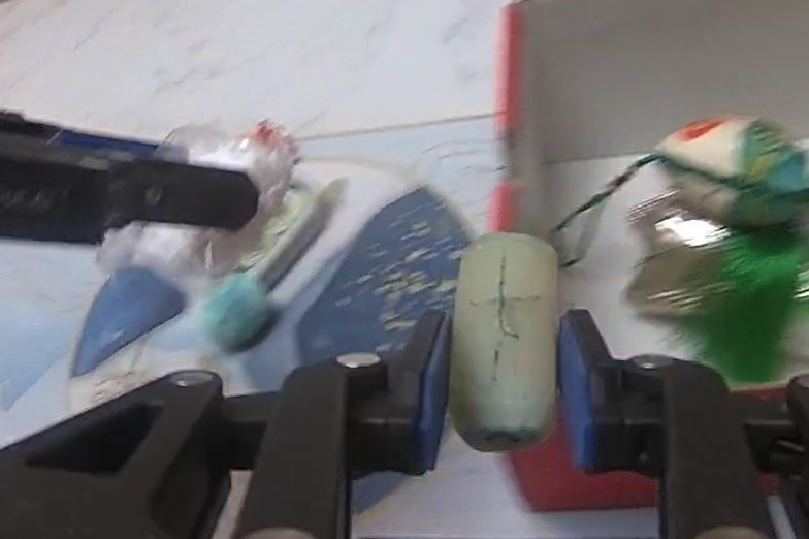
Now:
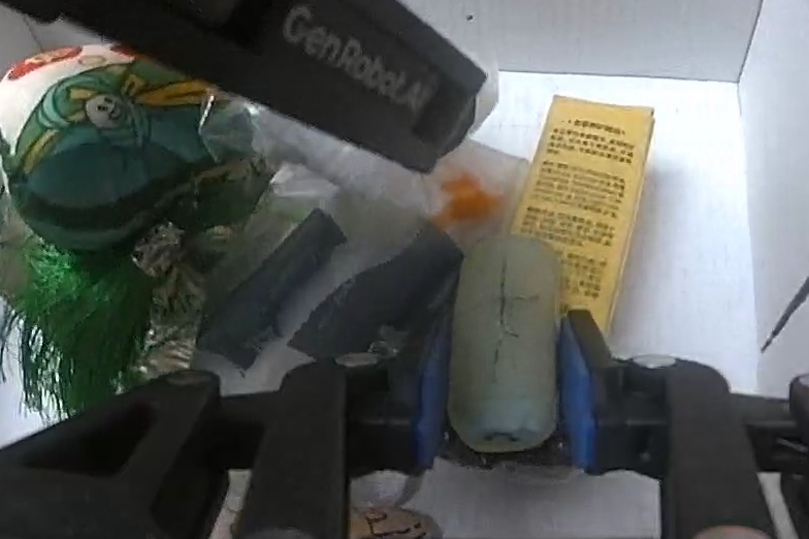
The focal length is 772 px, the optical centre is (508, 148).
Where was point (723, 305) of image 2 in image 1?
out of view
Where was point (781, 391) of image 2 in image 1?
out of view
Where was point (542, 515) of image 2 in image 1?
out of view
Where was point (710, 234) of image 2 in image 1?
out of view
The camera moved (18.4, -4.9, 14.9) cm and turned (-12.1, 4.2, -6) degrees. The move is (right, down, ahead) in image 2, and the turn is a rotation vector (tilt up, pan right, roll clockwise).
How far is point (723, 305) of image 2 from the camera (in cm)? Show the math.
In image 1: out of view, so can't triangulate
Estimated depth ~ 22.2 cm
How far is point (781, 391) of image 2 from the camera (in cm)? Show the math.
In image 1: out of view, so can't triangulate
Estimated depth ~ 18.3 cm
